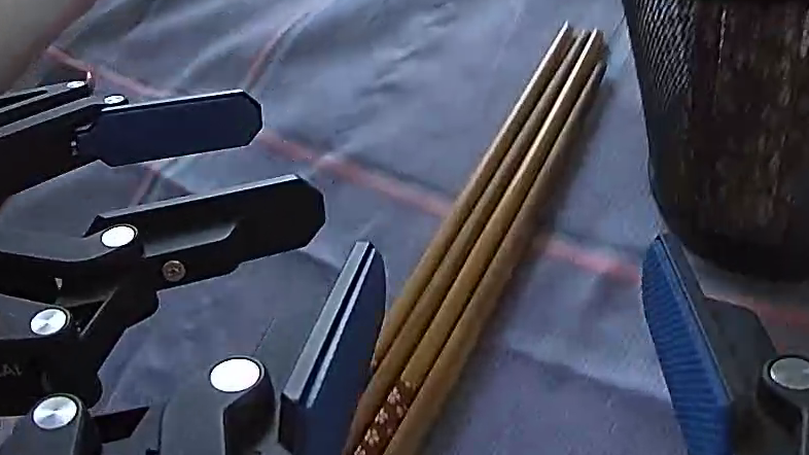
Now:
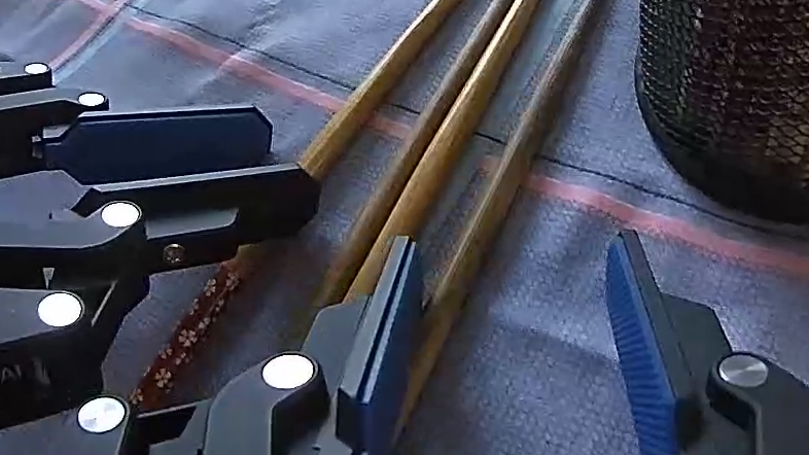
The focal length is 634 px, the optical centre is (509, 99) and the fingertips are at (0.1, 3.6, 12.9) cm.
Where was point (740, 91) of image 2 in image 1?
[720, 172]
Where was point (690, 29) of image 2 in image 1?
[680, 126]
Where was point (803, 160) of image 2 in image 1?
[772, 227]
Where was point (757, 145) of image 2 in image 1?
[736, 216]
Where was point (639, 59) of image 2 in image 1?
[648, 149]
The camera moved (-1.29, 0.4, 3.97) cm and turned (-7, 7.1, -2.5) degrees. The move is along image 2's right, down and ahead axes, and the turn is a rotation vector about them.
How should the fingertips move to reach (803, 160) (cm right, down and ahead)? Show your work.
Match in image 1: (772, 227)
Lens distortion: large, but it has little effect on this depth
Without the rotation = (772, 227) rotated by (7, -7.1, 2.5) degrees = (677, 153)
Disparity in x = 677 - 803 = -126 px
Pixels from centre = 677 - 509 = 168 px
Depth = (focal length × move right - pixels from centre × move ahead) / disparity = (634 × (-1.29) - 168 × 3.97) / (-126) = (-817.86 - 666.96) / (-126) = -1484.82 / (-126) = 11.8 cm
Right of the camera ≈ 6.0 cm
Down from the camera ≈ 1.2 cm
Offset = (right, down, depth) - fingertips = (6.0, 1.2, 11.8) - (0.1, 3.6, 12.9) = (5.9, -2.4, -1.1) cm
Is that point where the fingertips would close? no
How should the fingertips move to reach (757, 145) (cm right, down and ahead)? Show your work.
Match in image 1: (736, 216)
Lens distortion: small
Without the rotation = (736, 216) rotated by (7, -7.1, 2.5) degrees = (645, 142)
Disparity in x = 645 - 757 = -112 px
Pixels from centre = 645 - 509 = 136 px
Depth = (focal length × move right - pixels from centre × move ahead) / disparity = (634 × (-1.29) - 136 × 3.97) / (-112) = (-817.86 - 539.92) / (-112) = -1357.78 / (-112) = 12.1 cm
Right of the camera ≈ 5.0 cm
Down from the camera ≈ 0.9 cm
Offset = (right, down, depth) - fingertips = (5.0, 0.9, 12.1) - (0.1, 3.6, 12.9) = (4.9, -2.7, -0.8) cm
Is that point where the fingertips would close? no
